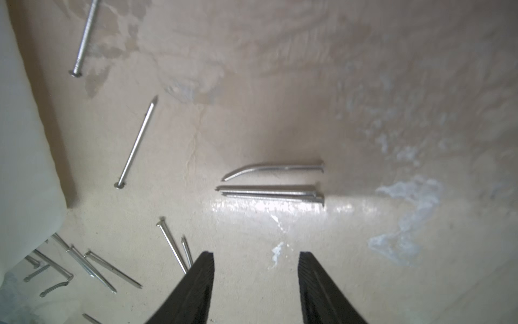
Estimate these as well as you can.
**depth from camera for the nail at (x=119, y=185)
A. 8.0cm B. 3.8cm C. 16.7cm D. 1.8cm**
C

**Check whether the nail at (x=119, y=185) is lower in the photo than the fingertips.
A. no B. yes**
A

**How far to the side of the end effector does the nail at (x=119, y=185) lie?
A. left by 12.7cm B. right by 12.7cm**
A

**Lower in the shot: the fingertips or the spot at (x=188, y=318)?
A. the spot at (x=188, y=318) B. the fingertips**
A

